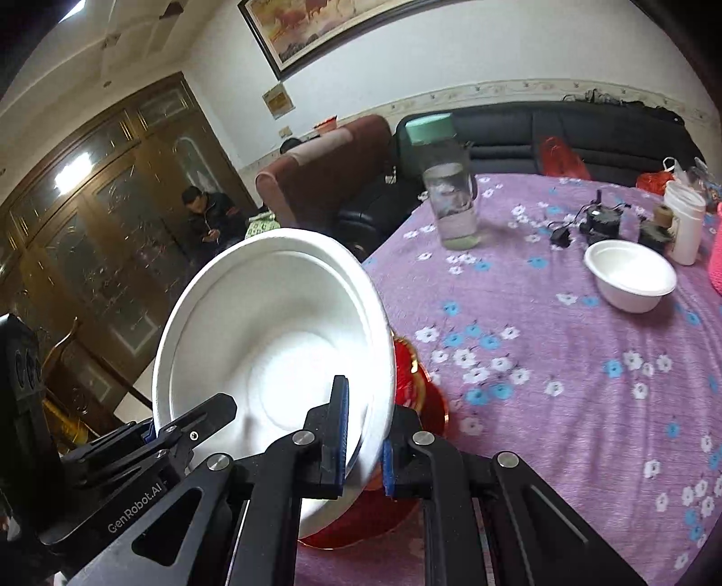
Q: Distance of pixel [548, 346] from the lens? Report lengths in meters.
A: Somewhere near 0.236 m.
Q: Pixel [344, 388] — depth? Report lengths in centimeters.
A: About 10.8 cm.
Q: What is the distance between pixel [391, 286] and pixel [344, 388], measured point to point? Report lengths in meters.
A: About 0.301 m.
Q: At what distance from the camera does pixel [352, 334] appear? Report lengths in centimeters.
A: Close to 13.6 cm.
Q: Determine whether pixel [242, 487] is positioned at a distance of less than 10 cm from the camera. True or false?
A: True
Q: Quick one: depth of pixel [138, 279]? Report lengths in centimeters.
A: Maybe 219.2 cm.
